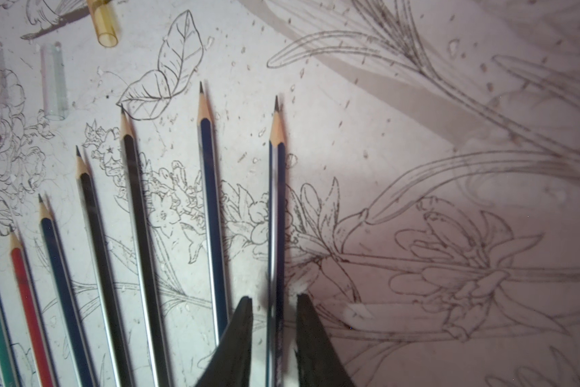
- How far laterally do the gripper fingers have to travel to be aligned with the dark pencil at 154,322?
- Left: 6.5cm.
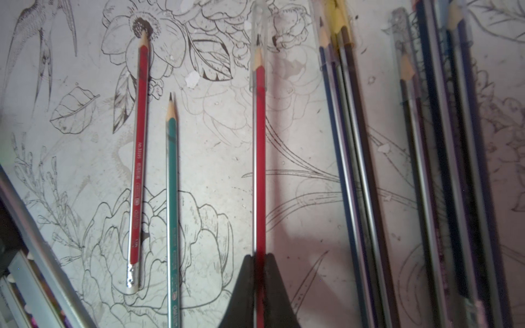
- How far laterally do the gripper fingers have to travel to be aligned with the teal pencil at 172,181?
- Left: 5.9cm.
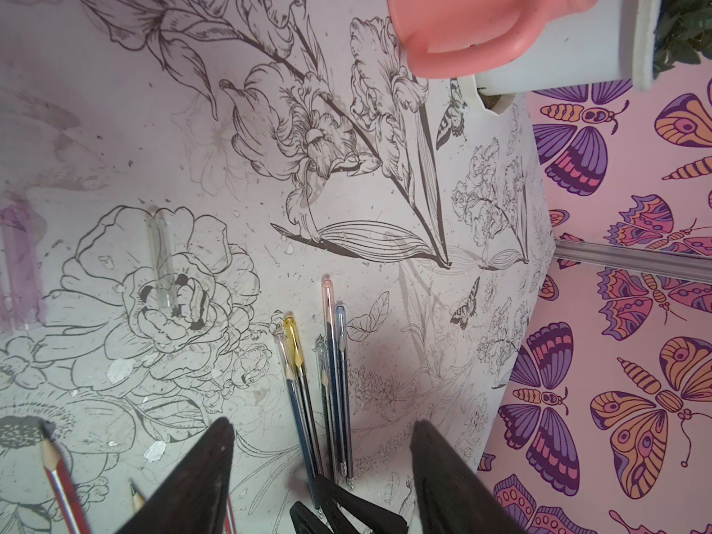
- How far laterally do the gripper fingers have to travel to be aligned with the red pencil at 53,462?
- Left: 13.2cm.
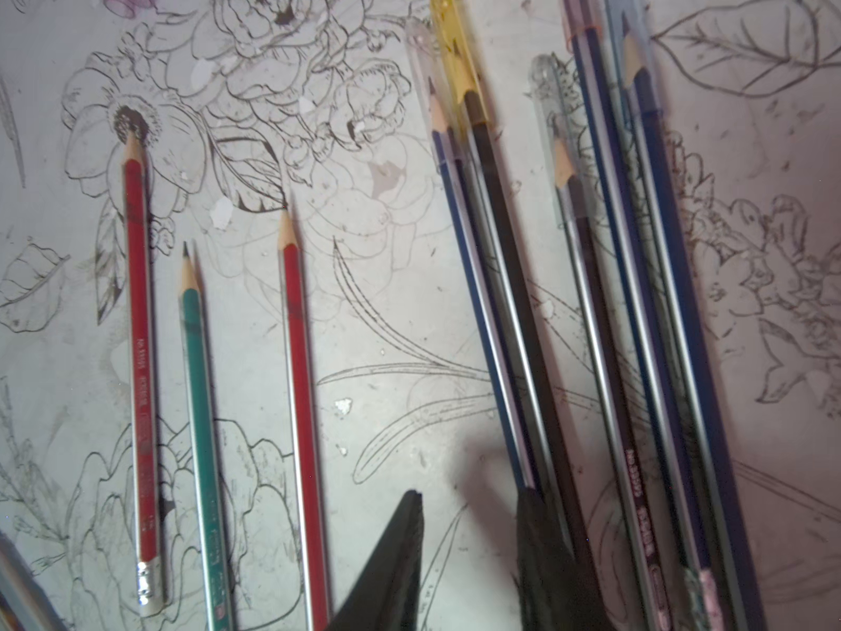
- How far laterally do the gripper fingers have to travel to be aligned with the red pencil at 292,283?
- Left: 6.2cm.
